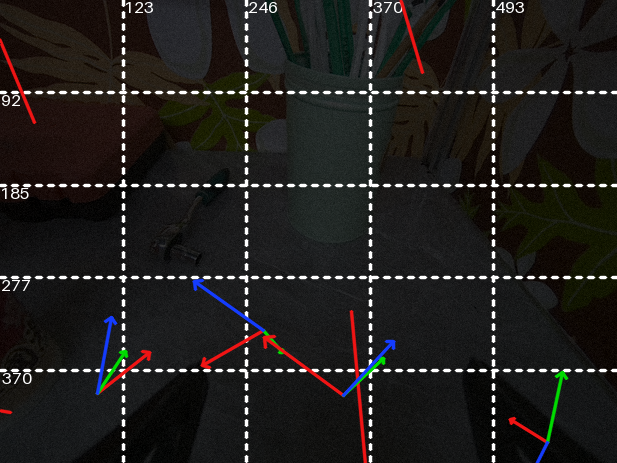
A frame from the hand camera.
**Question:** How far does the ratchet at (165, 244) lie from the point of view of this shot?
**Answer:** 0.248 m

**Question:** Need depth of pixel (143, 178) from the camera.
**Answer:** 0.358 m

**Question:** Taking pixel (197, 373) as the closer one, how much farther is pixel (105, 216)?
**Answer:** 0.197 m

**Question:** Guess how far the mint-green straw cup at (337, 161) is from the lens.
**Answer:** 0.230 m

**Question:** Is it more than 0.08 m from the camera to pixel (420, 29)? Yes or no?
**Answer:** yes

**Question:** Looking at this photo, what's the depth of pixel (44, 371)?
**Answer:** 0.177 m

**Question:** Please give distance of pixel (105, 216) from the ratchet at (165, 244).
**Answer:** 0.097 m

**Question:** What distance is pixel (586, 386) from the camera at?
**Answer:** 0.188 m

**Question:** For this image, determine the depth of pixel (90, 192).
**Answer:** 0.269 m

